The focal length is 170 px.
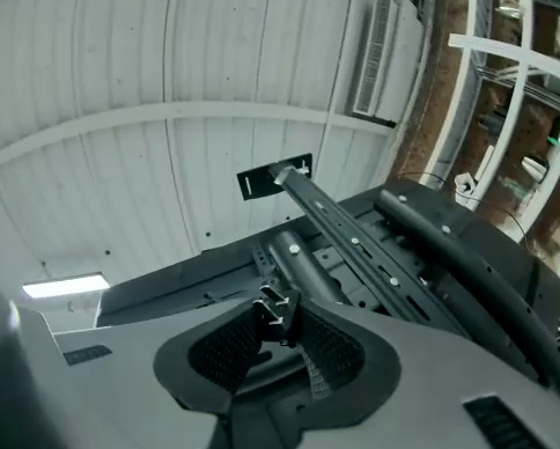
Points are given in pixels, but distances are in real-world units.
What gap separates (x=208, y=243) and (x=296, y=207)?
117.7cm

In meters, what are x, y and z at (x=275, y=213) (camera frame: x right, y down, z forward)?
(-0.051, -0.135, 2.164)

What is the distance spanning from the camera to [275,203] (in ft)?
6.76

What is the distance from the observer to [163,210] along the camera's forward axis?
59.53 inches

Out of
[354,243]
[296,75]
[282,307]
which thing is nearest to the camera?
[282,307]

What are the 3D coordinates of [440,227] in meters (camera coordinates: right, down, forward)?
(0.249, 0.008, 0.217)

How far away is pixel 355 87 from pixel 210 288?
6.777 feet

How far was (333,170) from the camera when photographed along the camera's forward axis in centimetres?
206.0

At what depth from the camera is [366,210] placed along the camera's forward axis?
509 mm

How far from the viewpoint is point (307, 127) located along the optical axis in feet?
5.15

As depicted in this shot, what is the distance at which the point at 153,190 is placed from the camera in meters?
1.36

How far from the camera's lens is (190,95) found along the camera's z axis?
3.492 ft

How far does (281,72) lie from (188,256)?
2.17 meters

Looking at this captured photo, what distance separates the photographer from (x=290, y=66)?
1.17 metres

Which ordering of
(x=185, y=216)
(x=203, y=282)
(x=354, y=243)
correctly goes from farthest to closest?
(x=185, y=216)
(x=203, y=282)
(x=354, y=243)

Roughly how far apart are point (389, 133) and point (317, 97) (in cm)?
110.0

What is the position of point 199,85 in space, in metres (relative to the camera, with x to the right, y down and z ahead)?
(-0.620, -1.052, 1.041)

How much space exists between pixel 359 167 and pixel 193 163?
2015mm

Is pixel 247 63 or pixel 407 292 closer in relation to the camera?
pixel 407 292

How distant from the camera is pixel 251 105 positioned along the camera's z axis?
3.737 feet

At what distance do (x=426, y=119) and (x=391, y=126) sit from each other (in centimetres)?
43.7

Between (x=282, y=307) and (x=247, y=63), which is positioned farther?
(x=247, y=63)

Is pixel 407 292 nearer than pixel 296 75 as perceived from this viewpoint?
Yes
